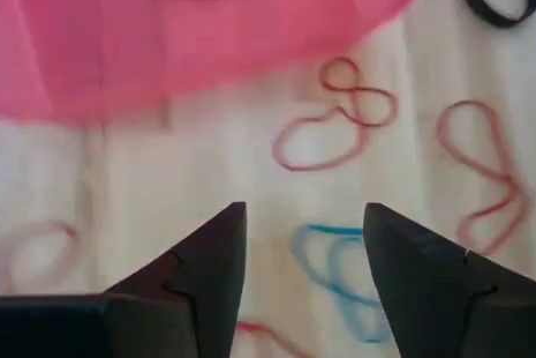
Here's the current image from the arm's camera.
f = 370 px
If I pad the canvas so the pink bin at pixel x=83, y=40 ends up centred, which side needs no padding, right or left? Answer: Right
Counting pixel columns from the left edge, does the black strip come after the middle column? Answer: Yes
